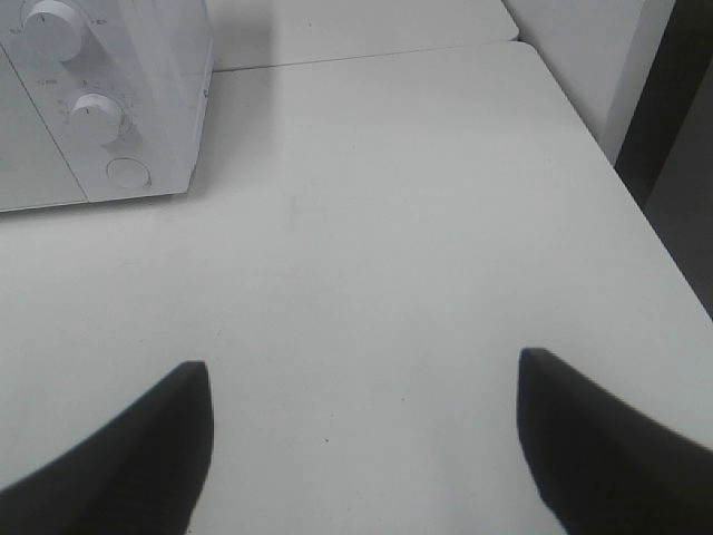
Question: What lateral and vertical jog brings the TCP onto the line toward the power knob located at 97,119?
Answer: 20.2 cm left / 1.2 cm up

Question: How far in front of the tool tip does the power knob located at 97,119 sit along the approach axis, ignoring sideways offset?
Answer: 36.1 cm

